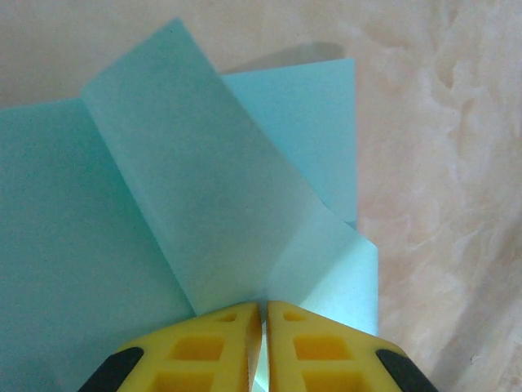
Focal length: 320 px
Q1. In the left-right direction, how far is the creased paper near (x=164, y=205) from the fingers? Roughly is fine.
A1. left: 0.02 metres

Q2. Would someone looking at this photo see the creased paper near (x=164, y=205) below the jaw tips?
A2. no

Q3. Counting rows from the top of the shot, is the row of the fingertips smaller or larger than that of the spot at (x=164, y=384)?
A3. smaller

